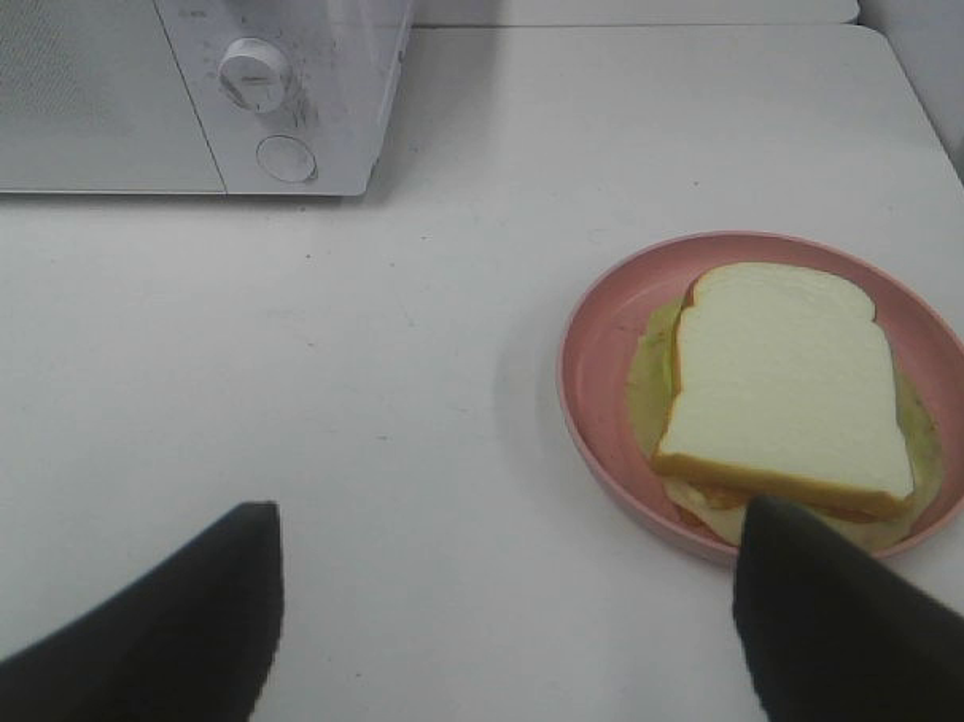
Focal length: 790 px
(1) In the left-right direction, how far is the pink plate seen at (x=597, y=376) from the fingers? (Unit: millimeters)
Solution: Right 54 millimeters
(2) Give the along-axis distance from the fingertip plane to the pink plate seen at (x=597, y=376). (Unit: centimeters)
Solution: 29.5 centimeters
